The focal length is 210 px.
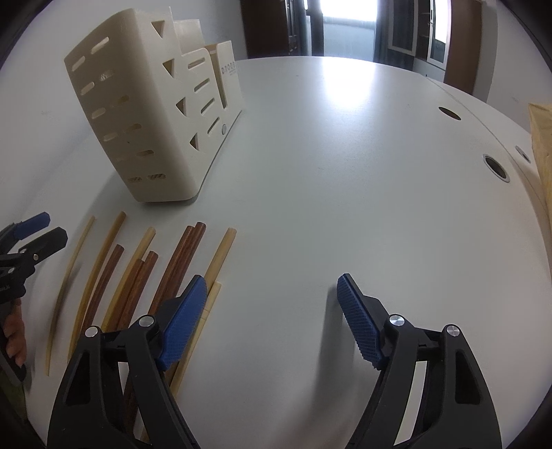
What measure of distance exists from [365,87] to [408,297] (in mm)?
408

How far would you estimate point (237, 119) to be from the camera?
0.259 m

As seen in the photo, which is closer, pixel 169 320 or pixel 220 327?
pixel 169 320

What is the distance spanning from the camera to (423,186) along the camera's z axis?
6.32 inches

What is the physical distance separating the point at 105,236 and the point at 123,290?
0.075 meters

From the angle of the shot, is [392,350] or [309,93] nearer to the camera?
[392,350]

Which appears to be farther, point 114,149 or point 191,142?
point 191,142

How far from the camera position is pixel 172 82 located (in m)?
0.104

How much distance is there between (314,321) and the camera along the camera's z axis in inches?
4.19

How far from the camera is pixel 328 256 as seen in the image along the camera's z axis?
12.9 centimetres

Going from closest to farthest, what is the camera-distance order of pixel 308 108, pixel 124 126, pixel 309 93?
pixel 124 126 → pixel 308 108 → pixel 309 93

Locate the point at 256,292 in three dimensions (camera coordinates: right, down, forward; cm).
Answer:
(-1.2, 3.8, 11.9)

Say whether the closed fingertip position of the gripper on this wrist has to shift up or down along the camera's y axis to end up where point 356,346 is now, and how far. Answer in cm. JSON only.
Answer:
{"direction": "down", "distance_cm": 2.8}

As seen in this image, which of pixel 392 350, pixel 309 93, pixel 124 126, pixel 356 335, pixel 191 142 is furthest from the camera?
pixel 309 93

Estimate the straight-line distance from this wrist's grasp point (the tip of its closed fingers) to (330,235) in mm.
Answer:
47

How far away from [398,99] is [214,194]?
38.0cm

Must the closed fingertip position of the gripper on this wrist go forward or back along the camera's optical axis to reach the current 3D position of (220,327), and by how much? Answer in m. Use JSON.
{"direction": "back", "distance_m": 0.022}

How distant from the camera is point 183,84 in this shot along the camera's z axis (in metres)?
0.118

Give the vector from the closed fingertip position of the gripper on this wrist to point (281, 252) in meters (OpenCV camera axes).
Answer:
(0.002, -0.020, 0.005)

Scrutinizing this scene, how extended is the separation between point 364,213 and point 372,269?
0.046 metres

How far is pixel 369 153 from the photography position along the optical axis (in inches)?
7.56

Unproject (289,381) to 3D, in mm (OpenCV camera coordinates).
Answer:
(7, 79, 87)

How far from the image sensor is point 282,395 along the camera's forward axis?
83 mm

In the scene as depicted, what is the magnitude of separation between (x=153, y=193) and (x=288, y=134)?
6.07 inches

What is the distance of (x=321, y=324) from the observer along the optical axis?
105 millimetres

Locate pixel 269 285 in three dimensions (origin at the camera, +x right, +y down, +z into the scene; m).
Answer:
(-0.004, 0.034, 0.121)

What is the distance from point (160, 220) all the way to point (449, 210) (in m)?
0.253
